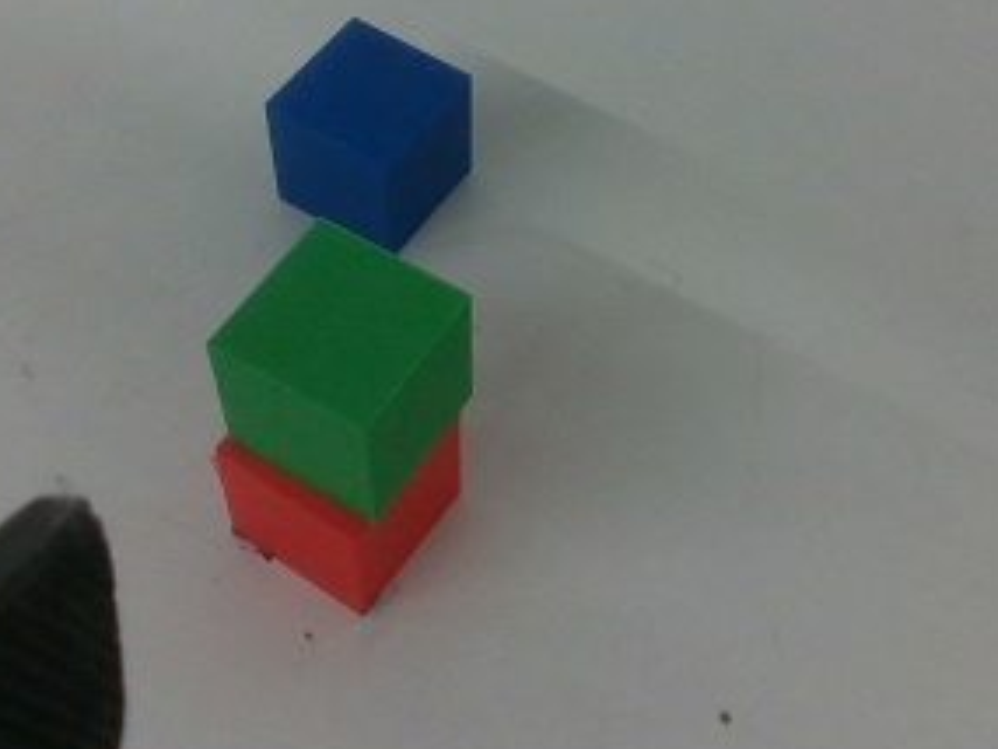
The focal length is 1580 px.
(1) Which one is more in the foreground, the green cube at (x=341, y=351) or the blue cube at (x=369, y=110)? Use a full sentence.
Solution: In the depth comparison of the green cube at (x=341, y=351) and the blue cube at (x=369, y=110), the closer one is the green cube.
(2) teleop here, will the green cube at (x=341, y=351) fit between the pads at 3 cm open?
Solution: No
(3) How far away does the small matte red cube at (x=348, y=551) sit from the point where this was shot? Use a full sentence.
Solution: From the lens, the small matte red cube at (x=348, y=551) is about 43.7 cm away.
